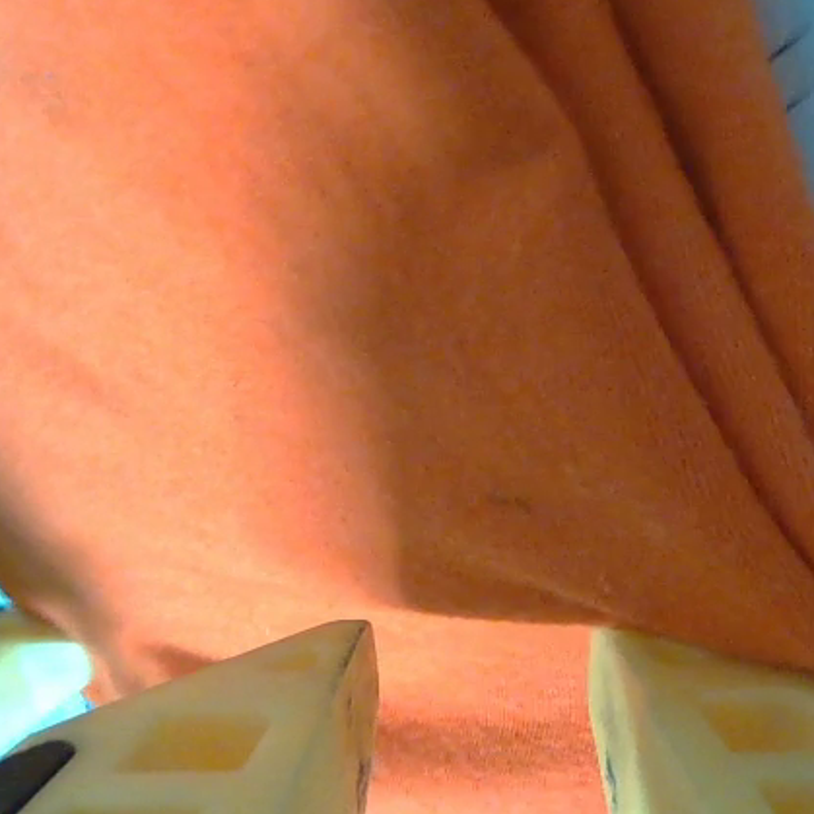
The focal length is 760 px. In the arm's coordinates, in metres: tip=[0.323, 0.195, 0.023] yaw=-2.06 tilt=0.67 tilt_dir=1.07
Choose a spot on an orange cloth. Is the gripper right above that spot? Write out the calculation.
Orange cloth: pixel (335, 257)
Where the gripper would land: (526, 616)
Error right in the image: about -0.030 m
Error up in the image: about 0.043 m
Image right, in the arm's axes = (cos(yaw), sin(yaw)) = (cos(-2.06), sin(-2.06)) = (-0.470, -0.883)
Image up, in the arm's axes = (-sin(yaw), cos(yaw)) = (0.883, -0.470)
Move = error right * image right + error up * image up = -0.030 * (-0.470, -0.883) + 0.043 * (0.883, -0.470) = (0.052, 0.006) m
Target = tip + move = (0.323, 0.195) + (0.052, 0.006) = (0.375, 0.201) m
Distance to move = sqrt(0.052^2 + 0.006^2) = 0.052 m
Lined up (within 0.02 m)? 0.052 >= 0.02, so no
